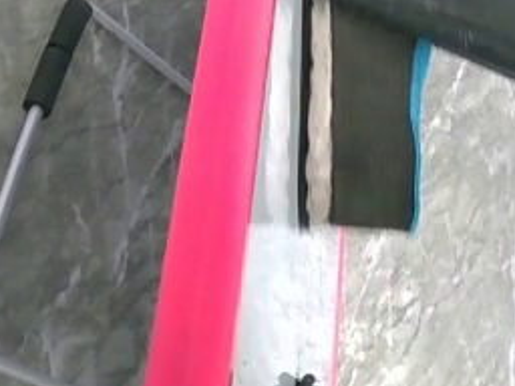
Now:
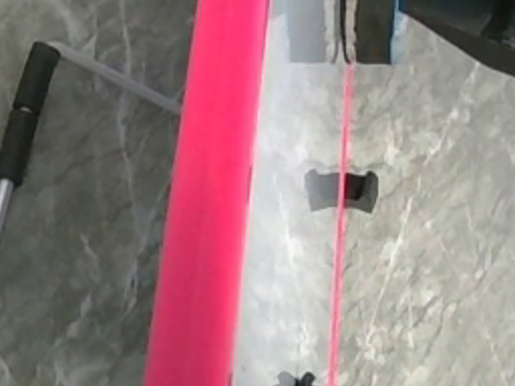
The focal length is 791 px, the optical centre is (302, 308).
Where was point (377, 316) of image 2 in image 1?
[358, 312]
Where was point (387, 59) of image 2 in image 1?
moved
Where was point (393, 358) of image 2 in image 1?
[372, 356]
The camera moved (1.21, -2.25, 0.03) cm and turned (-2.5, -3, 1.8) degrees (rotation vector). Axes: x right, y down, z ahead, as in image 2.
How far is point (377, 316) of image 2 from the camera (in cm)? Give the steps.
Match in image 1: (358, 312)
Lens distortion: small
With the camera's turn undone = (358, 312) rotated by (2.5, 3, -1.8) degrees = (399, 275)
Shift in y = 275 − 316 = -41 px
Pixels from centre = 275 − 308 = -33 px
Depth = (focal length × move down − pixels from centre × move ahead) ÷ shift = (791 × (-2.25) − (-33) × 0.03) ÷ (-41) = (-1779.75 − (-0.99)) ÷ (-41) = -1778.76 ÷ (-41) = 43.4 cm
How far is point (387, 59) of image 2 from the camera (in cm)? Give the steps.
Match in image 1: it moved, so can't triangulate
Depth by eye ≈ 29.0 cm
